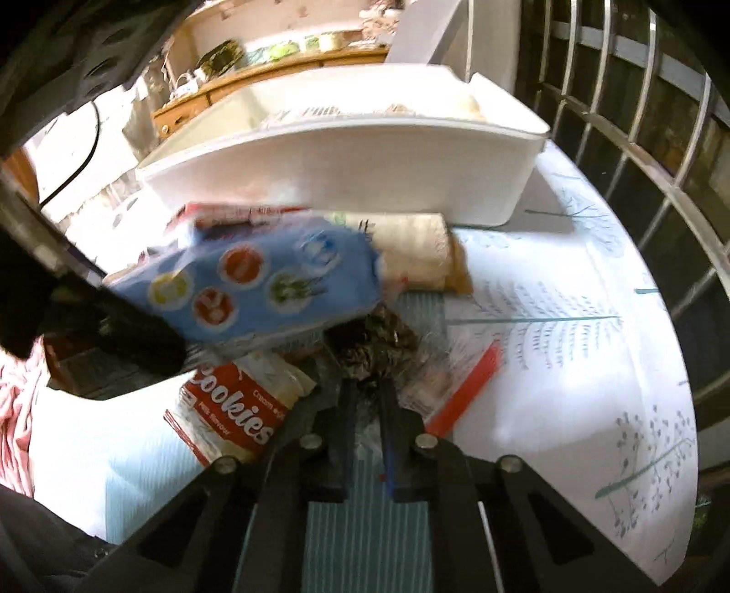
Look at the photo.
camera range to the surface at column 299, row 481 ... 0.064 m.
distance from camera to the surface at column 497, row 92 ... 0.176 m.
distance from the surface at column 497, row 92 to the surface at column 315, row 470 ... 0.304 m.
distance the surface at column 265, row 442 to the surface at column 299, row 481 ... 0.066 m.
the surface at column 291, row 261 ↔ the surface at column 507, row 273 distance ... 0.144 m.
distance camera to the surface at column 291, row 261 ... 0.107 m.
